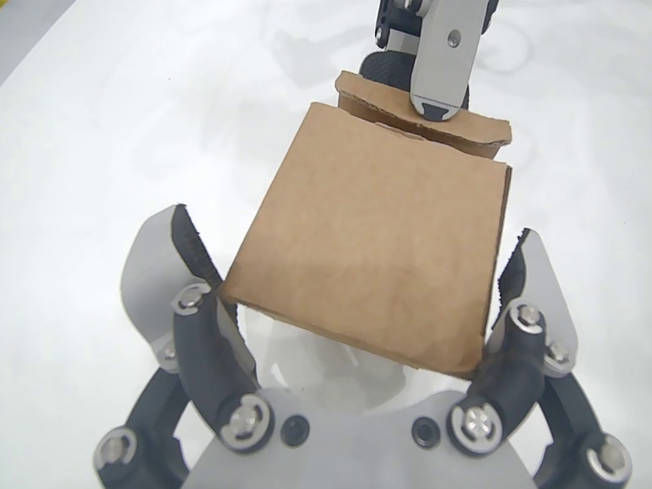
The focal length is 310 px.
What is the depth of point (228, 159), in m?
0.202
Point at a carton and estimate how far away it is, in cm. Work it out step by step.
Location: (374, 231)
Edges: (273, 180), (496, 256)
Apparent span = sqrt((496 - 273)^2 + (256 - 180)^2) = 236 px
Physical span ≈ 8.5 cm
Depth = focal length * physical span / apparent span = 310 * 8.5 / 236 = 11.2 cm
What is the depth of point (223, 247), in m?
0.179
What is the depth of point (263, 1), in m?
0.264
